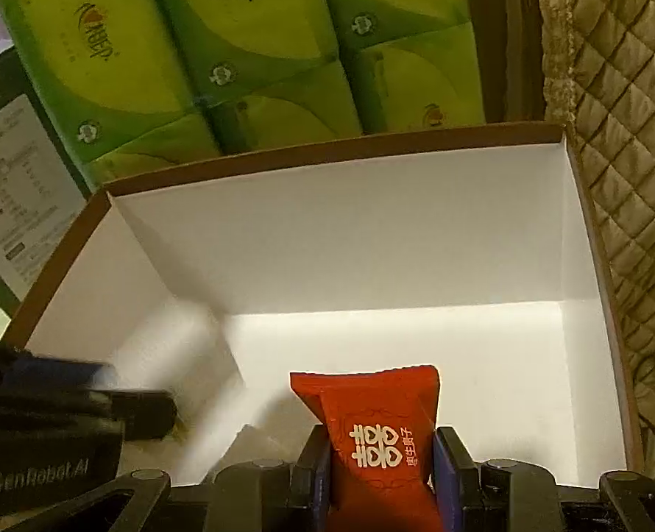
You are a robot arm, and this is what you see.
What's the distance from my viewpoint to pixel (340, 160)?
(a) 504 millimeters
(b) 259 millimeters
(b)
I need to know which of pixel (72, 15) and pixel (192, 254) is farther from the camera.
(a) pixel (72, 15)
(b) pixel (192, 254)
(b)
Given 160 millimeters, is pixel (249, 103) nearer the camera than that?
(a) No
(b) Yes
(a)
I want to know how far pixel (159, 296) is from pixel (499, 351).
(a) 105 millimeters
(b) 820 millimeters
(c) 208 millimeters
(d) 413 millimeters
(c)
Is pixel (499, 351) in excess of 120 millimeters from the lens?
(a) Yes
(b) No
(a)
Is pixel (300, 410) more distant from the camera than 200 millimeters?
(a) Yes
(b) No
(a)
